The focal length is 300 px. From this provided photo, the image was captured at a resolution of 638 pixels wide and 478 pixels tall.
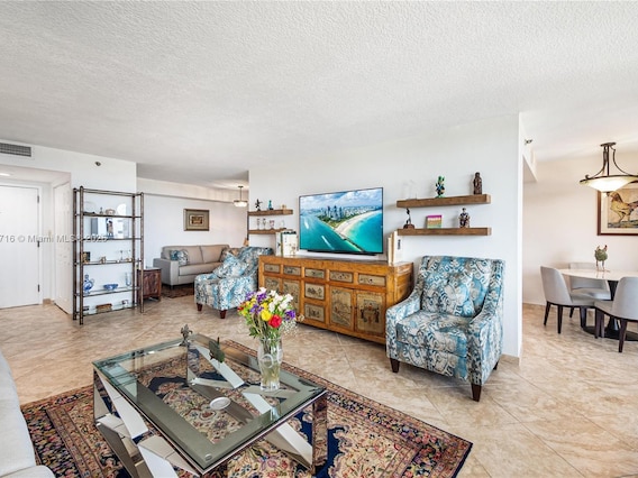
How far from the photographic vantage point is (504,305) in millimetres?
2959

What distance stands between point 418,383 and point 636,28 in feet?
8.96

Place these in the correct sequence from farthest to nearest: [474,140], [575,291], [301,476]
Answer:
1. [575,291]
2. [474,140]
3. [301,476]

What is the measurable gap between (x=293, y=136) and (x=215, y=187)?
16.7ft

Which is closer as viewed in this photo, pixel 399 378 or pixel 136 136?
pixel 399 378

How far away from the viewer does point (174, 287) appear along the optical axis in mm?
7158

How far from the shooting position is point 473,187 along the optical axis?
3.11m

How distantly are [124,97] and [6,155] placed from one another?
2619 mm

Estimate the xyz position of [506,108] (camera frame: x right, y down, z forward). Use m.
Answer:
(1.72, -1.21, 2.76)

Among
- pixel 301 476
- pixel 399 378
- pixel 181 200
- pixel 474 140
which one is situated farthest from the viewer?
pixel 181 200

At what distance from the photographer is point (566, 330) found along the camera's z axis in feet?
12.4

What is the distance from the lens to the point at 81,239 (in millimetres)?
4404

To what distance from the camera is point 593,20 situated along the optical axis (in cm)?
164

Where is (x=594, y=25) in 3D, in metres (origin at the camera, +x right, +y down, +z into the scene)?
(1.55, -1.20, 1.68)

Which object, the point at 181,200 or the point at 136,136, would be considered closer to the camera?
the point at 136,136

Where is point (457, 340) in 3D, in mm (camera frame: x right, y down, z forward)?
(1071, 783, 2316)

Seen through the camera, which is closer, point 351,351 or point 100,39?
point 100,39

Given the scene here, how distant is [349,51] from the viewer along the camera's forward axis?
6.32ft

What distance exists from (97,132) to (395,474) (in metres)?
4.34

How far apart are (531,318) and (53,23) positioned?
5732mm

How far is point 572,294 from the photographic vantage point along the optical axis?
157 inches

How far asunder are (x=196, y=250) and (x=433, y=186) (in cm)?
620

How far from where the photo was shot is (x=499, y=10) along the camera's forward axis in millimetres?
1569
